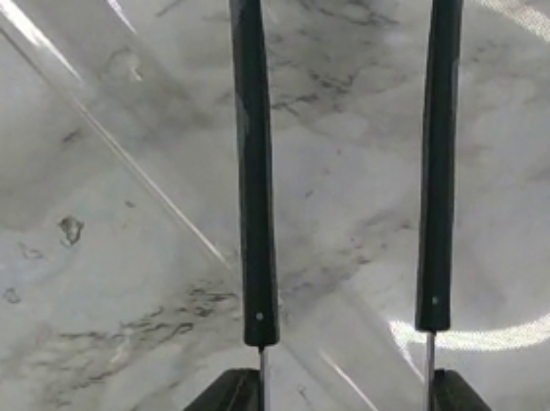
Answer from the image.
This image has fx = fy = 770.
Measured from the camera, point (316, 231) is 8.5 inches away.
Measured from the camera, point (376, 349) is 8.8 inches away.
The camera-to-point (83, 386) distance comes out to 8.9 inches.
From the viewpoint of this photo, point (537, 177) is 8.3 inches away.
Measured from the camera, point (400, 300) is 8.6 inches away.
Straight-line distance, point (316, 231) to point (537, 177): 2.5 inches.
